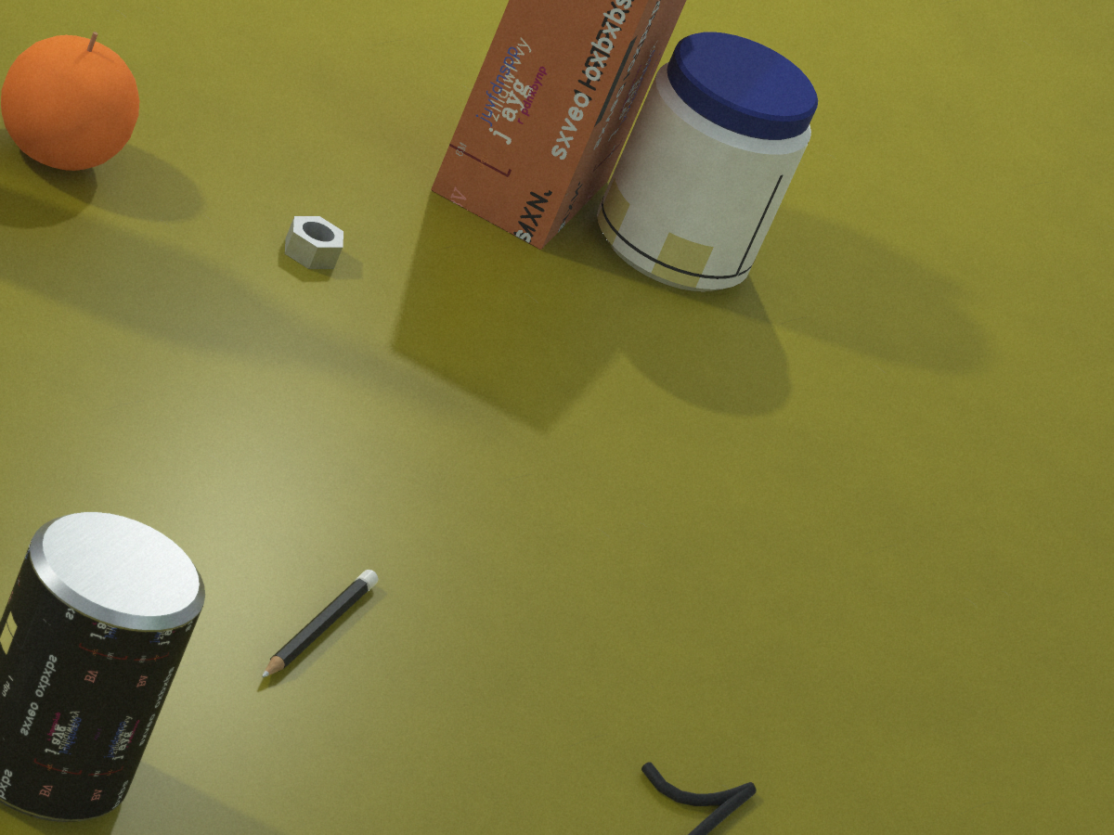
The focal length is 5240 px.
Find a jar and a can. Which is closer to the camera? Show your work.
Jar: pixel (708, 161), depth ≈ 263.1 cm
Can: pixel (89, 661), depth ≈ 209.1 cm
Depths: 209.1 < 263.1
Closer to the camera: can
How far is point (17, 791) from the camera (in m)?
2.13
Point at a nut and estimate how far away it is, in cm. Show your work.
Location: (314, 242)
Edge pixels: (287, 232), (339, 252)
Apparent span = √((339 - 287)² + (252 - 232)²) = 56 px
Real span ≈ 2.7 cm
Distance from the camera = focal length · real span / apparent span = 5240 · 2.7 / 56 = 252.6 cm
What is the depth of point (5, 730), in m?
2.12
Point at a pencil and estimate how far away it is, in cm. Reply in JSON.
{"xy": [321, 622], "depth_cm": 231.1}
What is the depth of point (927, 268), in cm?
279.0
